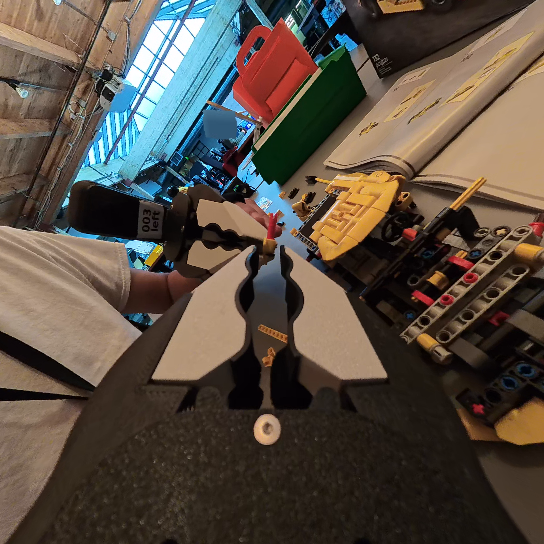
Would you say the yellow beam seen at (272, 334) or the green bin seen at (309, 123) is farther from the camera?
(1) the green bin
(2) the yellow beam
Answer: 1
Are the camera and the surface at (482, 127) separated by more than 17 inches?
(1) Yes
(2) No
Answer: 2
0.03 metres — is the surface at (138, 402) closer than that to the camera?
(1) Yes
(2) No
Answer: 2
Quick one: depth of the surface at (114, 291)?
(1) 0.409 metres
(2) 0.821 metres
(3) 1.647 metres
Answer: 1
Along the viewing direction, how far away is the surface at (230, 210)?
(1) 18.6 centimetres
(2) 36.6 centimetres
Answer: 1
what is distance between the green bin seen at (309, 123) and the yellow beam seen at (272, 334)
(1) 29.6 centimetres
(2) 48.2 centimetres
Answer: 2
